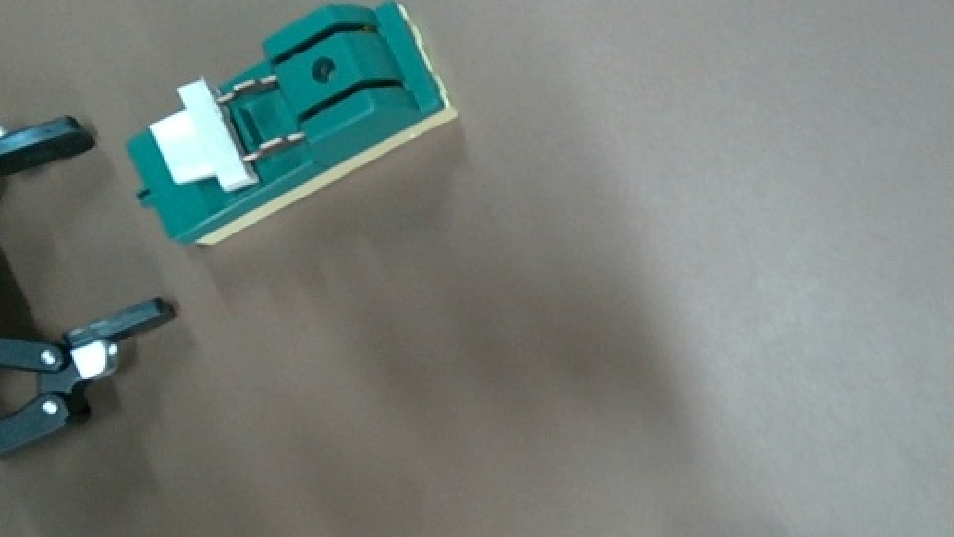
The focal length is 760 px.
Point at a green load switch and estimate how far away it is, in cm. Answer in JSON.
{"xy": [347, 88], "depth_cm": 26.2}
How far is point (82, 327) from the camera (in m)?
0.302
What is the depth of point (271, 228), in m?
0.315
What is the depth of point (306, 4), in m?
0.307
